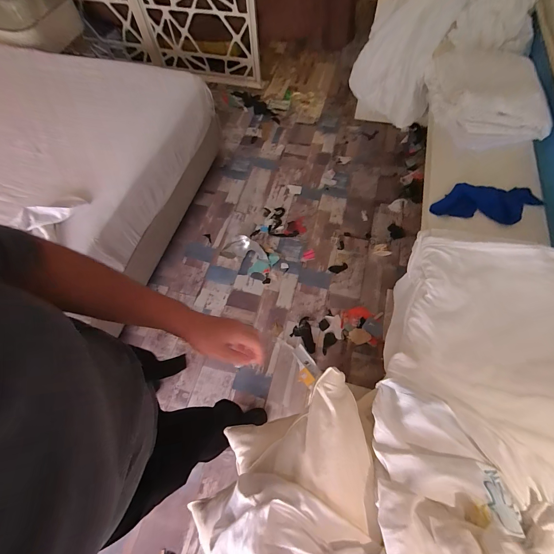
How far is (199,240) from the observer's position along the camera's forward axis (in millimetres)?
1566

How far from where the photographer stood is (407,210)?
1566 millimetres

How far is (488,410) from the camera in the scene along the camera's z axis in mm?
478

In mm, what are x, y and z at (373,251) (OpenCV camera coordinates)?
(525, -136, 1487)

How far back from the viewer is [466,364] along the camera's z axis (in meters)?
0.52

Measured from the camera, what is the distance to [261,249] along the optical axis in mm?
1513

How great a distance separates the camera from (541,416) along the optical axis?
466mm

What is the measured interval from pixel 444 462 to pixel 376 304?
0.99 meters

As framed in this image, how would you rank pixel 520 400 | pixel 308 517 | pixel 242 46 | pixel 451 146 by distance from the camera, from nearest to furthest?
pixel 308 517 < pixel 520 400 < pixel 451 146 < pixel 242 46

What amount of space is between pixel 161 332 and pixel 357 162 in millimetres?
1567

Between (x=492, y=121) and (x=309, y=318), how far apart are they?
98.3 centimetres

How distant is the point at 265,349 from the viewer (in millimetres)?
1291

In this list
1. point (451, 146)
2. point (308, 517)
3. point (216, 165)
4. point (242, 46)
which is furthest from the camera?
point (242, 46)

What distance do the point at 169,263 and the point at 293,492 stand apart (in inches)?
51.10

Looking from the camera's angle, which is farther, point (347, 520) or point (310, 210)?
point (310, 210)

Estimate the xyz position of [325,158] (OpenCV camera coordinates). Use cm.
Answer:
(31.1, -76.8, 178.0)

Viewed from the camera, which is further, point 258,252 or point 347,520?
point 258,252

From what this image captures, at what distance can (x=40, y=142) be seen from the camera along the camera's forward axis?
3.959 ft

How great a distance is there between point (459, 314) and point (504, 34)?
1.09 m

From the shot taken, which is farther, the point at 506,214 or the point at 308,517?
the point at 506,214

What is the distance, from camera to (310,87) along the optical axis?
230.0cm

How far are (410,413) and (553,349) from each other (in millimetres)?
332

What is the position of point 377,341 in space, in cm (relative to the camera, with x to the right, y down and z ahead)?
(46.5, 30.0, 126.2)
